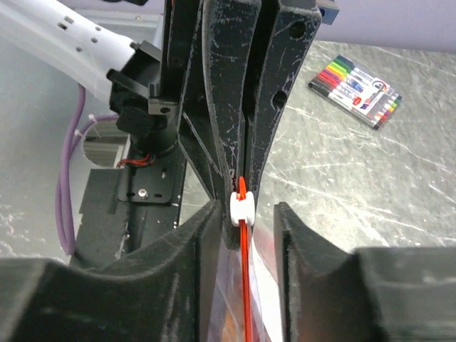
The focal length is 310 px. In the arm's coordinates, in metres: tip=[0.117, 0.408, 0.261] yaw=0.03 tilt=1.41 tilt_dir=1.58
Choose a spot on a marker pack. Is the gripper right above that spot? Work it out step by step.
Marker pack: pixel (361, 94)
Spot straight below the gripper: (247, 208)
Offset right in the image ≈ 0.206 m
Offset up in the image ≈ 0.324 m
Image right, in the arm's axes = (cos(yaw), sin(yaw)) = (cos(0.03), sin(0.03)) = (1.000, 0.030)
Image up, in the arm's axes = (-sin(yaw), cos(yaw)) = (-0.030, 1.000)
Move = offset right * image right + offset up * image up = 0.206 * (1.000, 0.030) + 0.324 * (-0.030, 1.000) = (0.196, 0.330) m
Goal = tip + move = (0.117, 0.408) + (0.196, 0.330) = (0.313, 0.738) m
Length of the move = sqrt(0.196^2 + 0.330^2) = 0.384 m
Lined up (within 0.02 m)? 0.384 >= 0.02, so no
